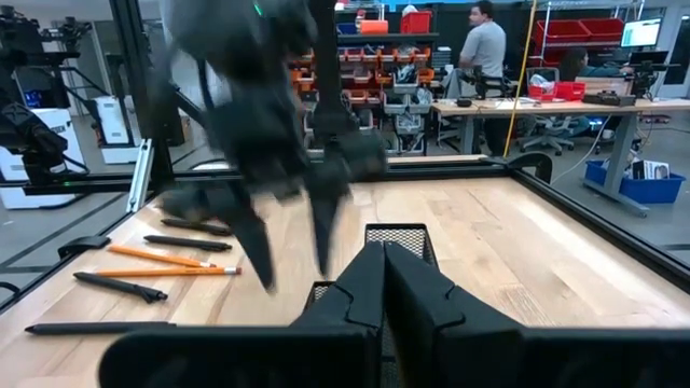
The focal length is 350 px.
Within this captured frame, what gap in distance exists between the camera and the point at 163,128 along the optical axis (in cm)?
68.0

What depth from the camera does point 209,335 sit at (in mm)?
34

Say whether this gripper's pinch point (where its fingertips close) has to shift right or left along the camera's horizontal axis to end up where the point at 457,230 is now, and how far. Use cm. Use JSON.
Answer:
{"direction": "right", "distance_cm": 15.6}

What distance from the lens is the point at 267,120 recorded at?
23.6 centimetres

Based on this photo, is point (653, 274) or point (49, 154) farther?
point (49, 154)

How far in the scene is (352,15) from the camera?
2485 millimetres

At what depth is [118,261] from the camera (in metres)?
0.451

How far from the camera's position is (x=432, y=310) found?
0.062 metres

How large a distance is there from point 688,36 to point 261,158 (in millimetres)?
5249

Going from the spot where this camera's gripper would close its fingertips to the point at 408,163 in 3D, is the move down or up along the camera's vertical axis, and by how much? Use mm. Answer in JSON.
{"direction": "up", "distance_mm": 90}

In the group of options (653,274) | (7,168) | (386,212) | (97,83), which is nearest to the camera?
(653,274)

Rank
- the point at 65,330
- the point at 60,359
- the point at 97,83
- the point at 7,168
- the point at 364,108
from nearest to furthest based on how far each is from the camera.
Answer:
the point at 60,359 → the point at 65,330 → the point at 364,108 → the point at 7,168 → the point at 97,83

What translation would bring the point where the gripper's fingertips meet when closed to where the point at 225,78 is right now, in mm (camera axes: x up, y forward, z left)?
(97, 124, 92)

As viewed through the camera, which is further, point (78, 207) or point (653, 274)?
point (78, 207)

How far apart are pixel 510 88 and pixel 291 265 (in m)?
2.782

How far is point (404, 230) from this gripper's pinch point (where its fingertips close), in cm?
20.7

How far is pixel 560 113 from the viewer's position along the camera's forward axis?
7.145ft

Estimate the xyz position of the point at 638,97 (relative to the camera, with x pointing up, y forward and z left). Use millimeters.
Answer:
(680, 2392, -2045)

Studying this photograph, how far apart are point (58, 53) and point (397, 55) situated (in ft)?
8.959

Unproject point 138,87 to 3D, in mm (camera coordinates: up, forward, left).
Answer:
(197, 633, 382)

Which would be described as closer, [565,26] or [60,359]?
[60,359]

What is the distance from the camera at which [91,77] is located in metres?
3.572

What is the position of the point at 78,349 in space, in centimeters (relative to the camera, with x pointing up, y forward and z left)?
(-14.0, 31.0, 24.2)

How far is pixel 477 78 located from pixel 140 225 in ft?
9.265

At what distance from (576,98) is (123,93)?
4.067m

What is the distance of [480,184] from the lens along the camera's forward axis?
0.699m

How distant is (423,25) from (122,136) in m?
3.121
